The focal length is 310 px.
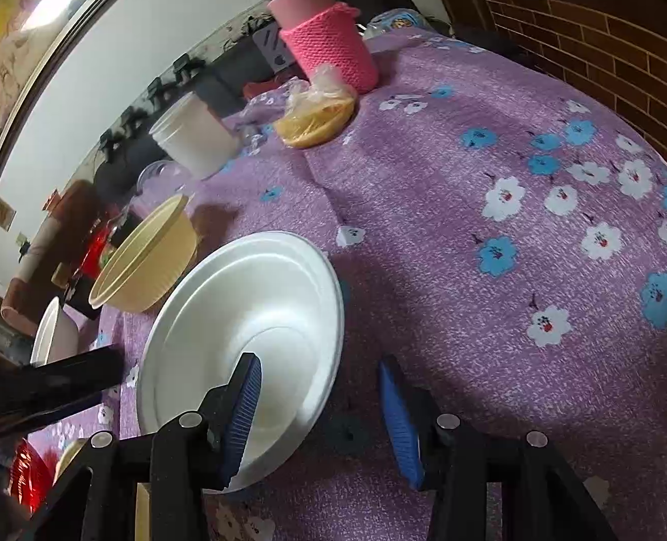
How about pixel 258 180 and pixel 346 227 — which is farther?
pixel 258 180

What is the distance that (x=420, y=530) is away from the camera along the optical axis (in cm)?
8.6

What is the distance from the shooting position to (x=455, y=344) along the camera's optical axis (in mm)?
127

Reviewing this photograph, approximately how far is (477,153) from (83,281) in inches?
19.04

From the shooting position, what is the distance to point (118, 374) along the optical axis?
4.30 inches

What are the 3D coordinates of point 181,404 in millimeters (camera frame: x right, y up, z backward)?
(-84, -74, -146)

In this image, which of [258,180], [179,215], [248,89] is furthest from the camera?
[248,89]

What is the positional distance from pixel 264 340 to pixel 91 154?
196.4 centimetres

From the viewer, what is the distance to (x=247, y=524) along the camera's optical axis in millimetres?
114

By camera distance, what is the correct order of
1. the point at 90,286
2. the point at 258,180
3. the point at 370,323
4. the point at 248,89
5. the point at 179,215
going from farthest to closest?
the point at 248,89
the point at 90,286
the point at 258,180
the point at 179,215
the point at 370,323

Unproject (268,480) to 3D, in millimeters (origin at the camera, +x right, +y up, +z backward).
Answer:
(-31, -104, -126)

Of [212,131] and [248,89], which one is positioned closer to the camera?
[212,131]

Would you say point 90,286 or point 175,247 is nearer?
point 175,247

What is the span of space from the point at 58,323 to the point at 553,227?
1.627 ft

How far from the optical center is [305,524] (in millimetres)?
105

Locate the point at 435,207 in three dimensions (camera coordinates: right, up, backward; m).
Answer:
(0.059, 0.037, -0.172)

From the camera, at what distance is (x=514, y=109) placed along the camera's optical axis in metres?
0.171

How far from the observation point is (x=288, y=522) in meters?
0.109

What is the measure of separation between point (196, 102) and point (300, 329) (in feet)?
1.121

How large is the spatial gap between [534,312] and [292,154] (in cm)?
26.2

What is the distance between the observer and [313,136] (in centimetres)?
27.7

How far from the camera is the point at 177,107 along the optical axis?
0.328 metres

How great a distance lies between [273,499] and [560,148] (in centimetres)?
24.8
